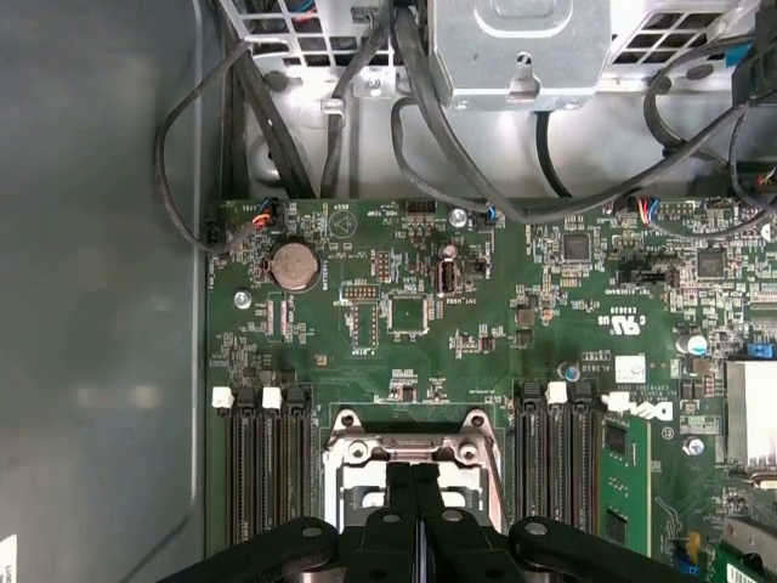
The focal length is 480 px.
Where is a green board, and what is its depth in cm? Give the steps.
Location: (540, 296)
Edge pixels: (208, 374), (724, 385)
Span in pixels = √((724 - 208)² + (385 - 374)²) = 516 px
True span ≈ 22.4 cm
Depth = focal length × true span / span in pixels = 480 × 22.4 / 516 = 20.8 cm
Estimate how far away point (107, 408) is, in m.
0.145
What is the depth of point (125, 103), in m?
0.155
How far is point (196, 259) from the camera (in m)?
0.206
